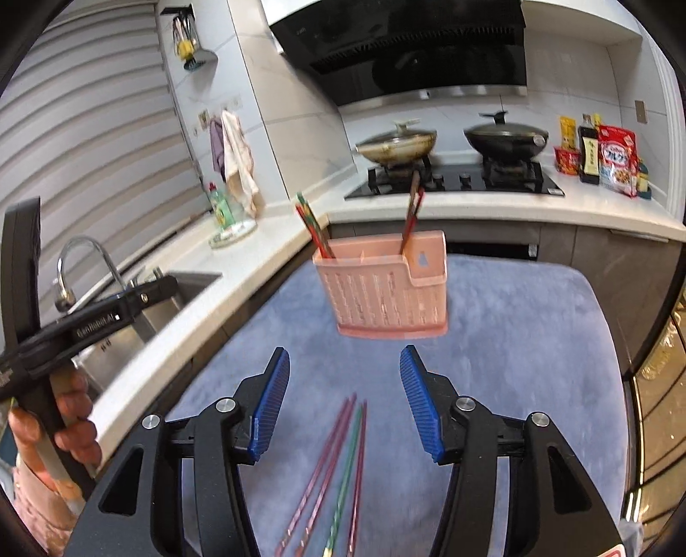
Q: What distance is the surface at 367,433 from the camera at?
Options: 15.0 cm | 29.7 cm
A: 29.7 cm
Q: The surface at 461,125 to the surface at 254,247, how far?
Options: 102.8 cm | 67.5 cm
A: 102.8 cm
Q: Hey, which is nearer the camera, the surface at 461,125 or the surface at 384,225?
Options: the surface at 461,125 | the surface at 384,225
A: the surface at 384,225
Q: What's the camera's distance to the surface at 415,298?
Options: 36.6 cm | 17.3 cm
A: 36.6 cm
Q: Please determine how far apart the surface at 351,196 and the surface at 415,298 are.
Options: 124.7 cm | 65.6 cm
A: 65.6 cm
